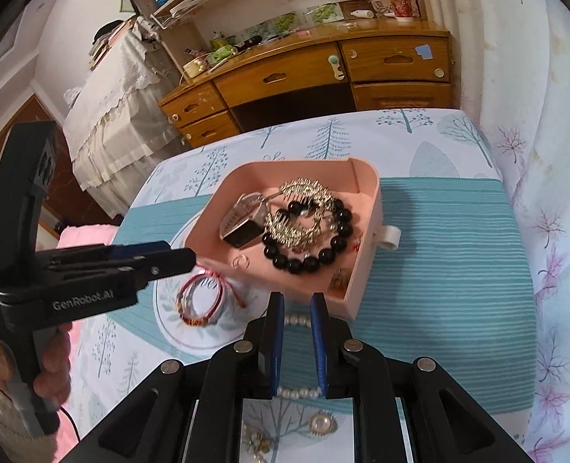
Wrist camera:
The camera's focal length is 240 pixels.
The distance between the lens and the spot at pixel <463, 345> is 12.7 centimeters.
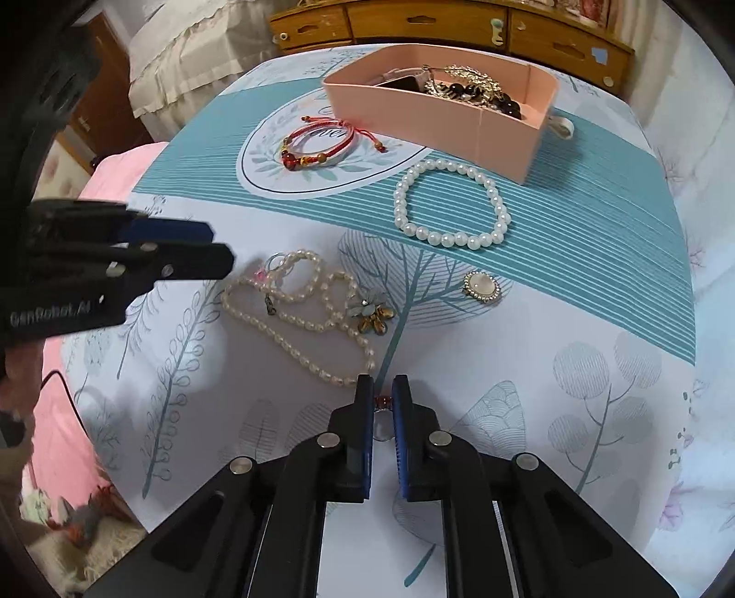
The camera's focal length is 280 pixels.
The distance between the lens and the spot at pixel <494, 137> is 14.1 centimeters.
